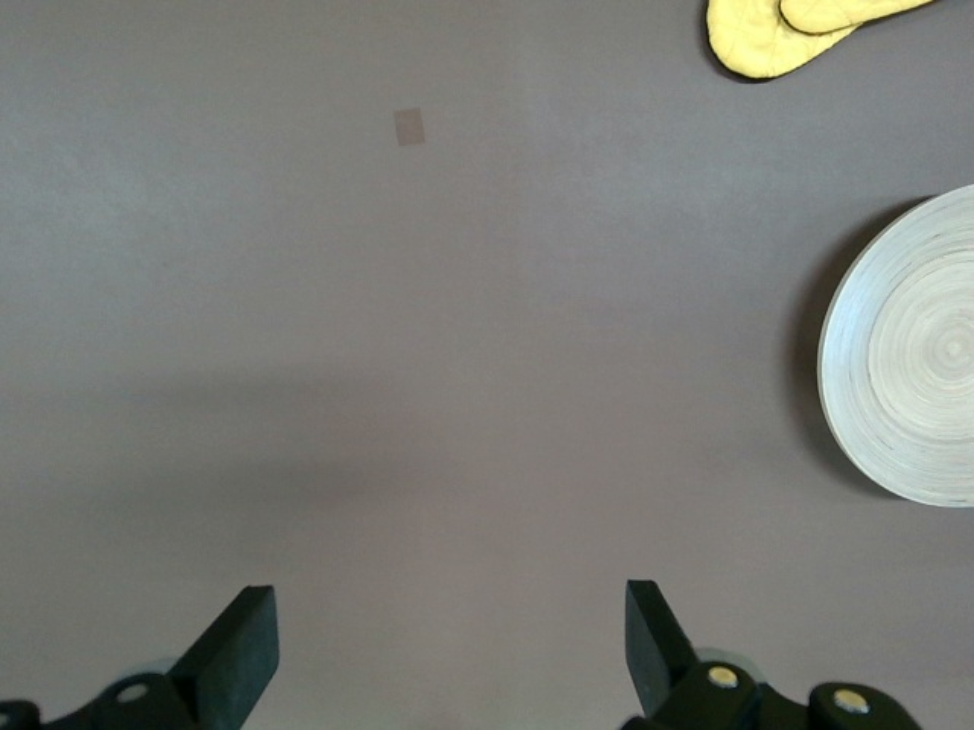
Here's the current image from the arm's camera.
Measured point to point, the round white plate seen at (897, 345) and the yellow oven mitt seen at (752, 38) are 30.4 cm apart.
